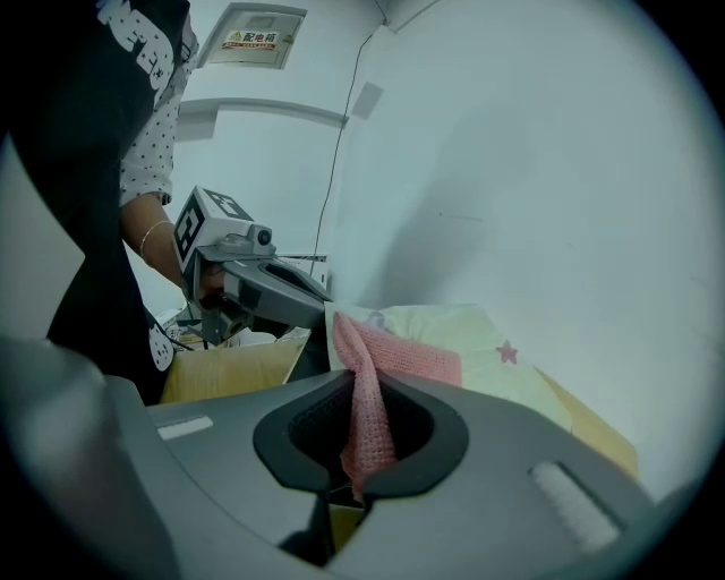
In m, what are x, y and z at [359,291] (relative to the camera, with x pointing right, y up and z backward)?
(-0.022, -0.028, -0.877)

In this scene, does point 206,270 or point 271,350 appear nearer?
point 206,270

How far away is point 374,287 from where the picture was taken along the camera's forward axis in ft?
2.513

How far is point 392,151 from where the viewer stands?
586 mm

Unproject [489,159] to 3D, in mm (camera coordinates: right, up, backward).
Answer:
(305, 308, -301)

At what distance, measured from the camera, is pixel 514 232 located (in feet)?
0.949

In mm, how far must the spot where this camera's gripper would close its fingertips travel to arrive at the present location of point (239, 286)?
114

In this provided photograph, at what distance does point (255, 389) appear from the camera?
0.552 ft

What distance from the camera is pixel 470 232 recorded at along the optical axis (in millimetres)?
383

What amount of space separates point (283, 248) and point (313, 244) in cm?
17.1

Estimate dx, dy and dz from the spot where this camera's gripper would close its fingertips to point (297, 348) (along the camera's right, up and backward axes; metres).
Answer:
(-0.095, -0.043, -0.138)

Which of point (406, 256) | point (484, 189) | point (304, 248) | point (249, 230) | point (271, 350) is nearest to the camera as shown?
point (249, 230)

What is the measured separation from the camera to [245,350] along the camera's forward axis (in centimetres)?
21.7

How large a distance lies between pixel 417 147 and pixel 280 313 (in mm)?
662

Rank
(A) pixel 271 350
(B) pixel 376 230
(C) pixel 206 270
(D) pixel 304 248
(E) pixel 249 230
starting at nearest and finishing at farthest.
(C) pixel 206 270
(E) pixel 249 230
(A) pixel 271 350
(B) pixel 376 230
(D) pixel 304 248

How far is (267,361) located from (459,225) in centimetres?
51.2

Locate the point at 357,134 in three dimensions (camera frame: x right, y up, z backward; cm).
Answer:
(-3.7, 85.5, -77.5)

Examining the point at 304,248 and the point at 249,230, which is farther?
the point at 304,248

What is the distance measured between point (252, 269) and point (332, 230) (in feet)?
2.968

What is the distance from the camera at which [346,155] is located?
2.676 ft

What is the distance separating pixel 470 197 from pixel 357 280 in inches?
24.89

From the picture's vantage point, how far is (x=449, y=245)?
443 millimetres

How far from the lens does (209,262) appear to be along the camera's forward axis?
0.124m

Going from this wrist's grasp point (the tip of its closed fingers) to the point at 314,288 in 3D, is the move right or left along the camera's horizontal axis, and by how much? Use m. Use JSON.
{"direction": "left", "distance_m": 0.042}

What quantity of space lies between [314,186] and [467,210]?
773mm

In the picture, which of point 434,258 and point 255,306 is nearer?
point 255,306

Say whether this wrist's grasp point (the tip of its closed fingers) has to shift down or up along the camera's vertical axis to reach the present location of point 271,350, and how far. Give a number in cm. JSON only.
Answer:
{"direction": "down", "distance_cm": 4.4}
